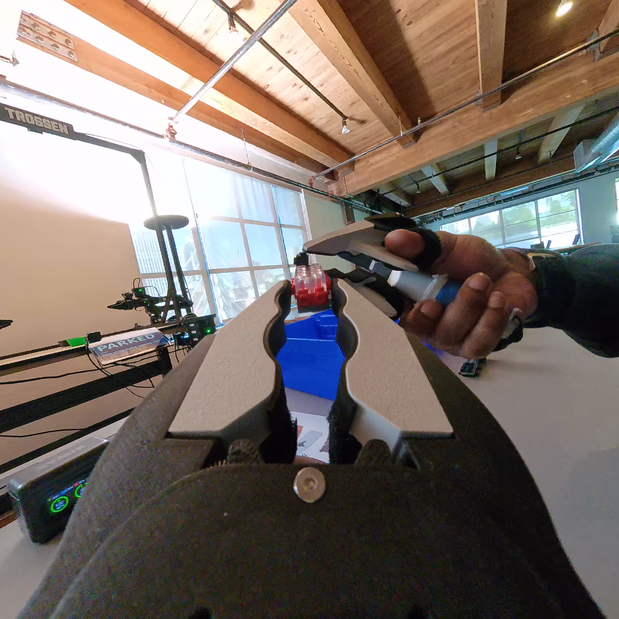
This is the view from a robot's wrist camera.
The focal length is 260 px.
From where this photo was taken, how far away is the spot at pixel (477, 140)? 4.057 m
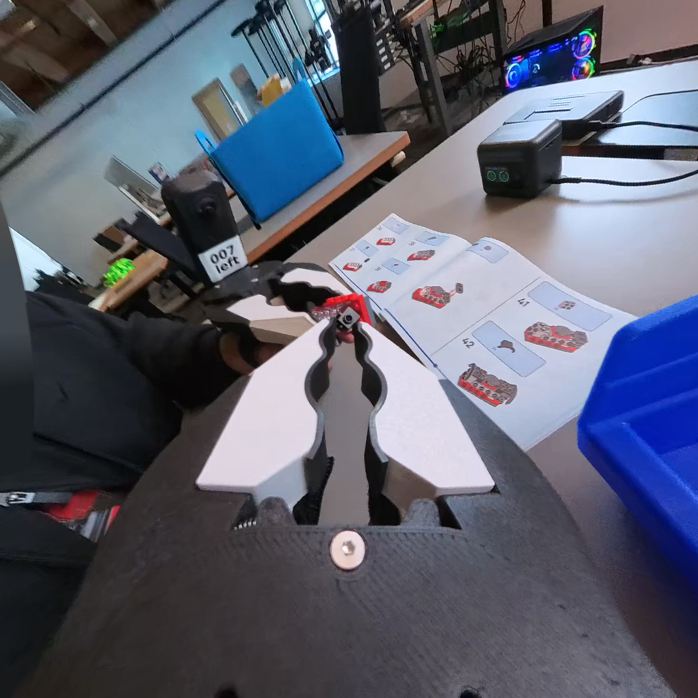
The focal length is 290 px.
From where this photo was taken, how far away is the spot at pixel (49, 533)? 0.200 m
